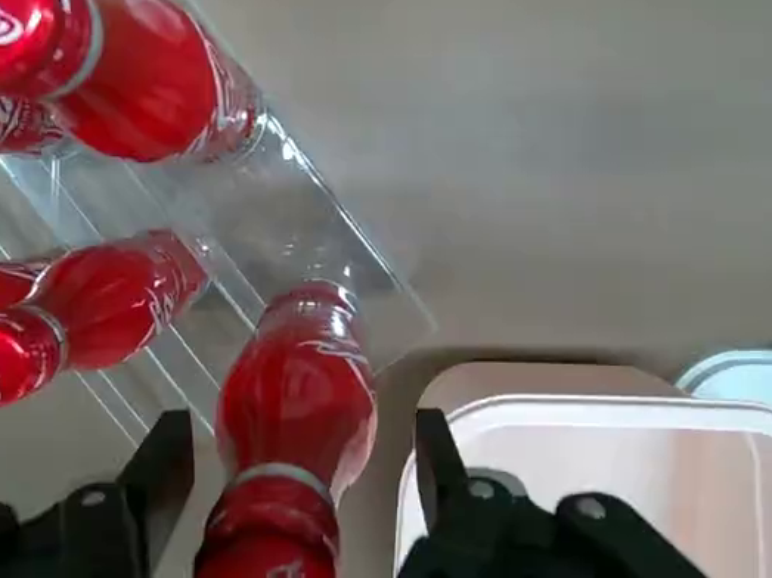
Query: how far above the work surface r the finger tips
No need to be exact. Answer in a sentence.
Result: The tool tip's height over the work surface is 28cm.
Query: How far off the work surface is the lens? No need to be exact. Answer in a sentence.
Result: The lens's height over the work surface is 43cm.
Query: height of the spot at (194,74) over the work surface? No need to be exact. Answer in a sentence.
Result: Relative to the work surface, the height of the spot at (194,74) is 26cm.
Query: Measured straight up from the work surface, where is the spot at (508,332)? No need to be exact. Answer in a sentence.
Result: Measured up from the work surface, the spot at (508,332) is at 0cm.
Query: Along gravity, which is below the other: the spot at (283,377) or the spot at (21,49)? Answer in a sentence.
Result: The one that's lower is the spot at (283,377).
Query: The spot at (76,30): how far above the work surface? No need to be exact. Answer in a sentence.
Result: Relative to the work surface, the height of the spot at (76,30) is 32cm.
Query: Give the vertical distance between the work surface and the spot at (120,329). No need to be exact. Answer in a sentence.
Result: The spot at (120,329) is 21cm above the work surface.
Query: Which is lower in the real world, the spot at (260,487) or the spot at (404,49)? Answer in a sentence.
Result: The one that's lower is the spot at (404,49).
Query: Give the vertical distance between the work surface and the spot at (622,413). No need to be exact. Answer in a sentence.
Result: Relative to the work surface, the height of the spot at (622,413) is 14cm.
